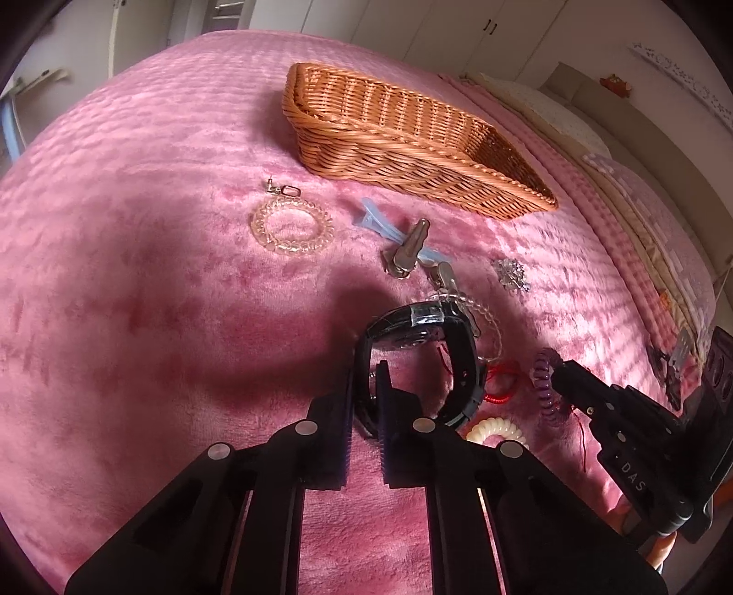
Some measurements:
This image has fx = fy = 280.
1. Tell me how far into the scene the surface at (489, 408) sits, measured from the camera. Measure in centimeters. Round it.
The surface at (489, 408) is at a depth of 15 centimeters.
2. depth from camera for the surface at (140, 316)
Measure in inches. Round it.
The camera sees the surface at (140, 316) at a depth of 4 inches.
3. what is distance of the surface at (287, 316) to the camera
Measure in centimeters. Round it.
Measured from the camera, the surface at (287, 316) is 14 centimeters away.
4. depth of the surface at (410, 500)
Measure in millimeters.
From where the picture was taken, the surface at (410, 500) is about 106 millimeters away.
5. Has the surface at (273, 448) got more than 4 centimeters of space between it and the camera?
yes
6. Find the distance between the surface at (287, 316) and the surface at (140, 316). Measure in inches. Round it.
From the surface at (287, 316) to the surface at (140, 316) it is 3 inches.
